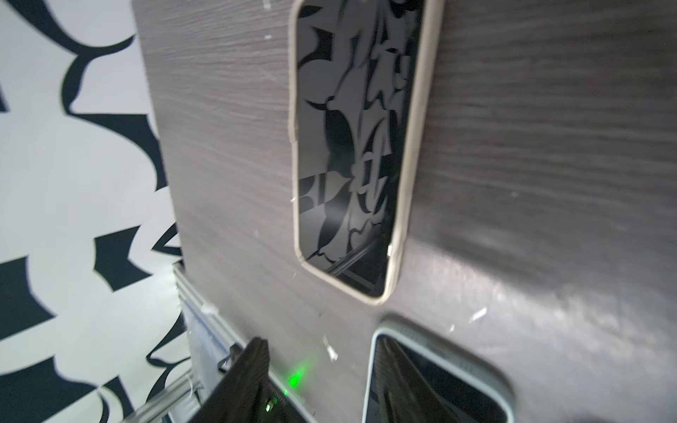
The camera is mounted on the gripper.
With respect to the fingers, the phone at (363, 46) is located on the right.
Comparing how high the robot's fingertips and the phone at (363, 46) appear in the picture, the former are lower.
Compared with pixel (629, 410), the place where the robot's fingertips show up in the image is higher.
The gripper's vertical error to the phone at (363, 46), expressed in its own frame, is 10 centimeters up.
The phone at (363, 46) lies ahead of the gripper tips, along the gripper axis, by 8 centimeters.
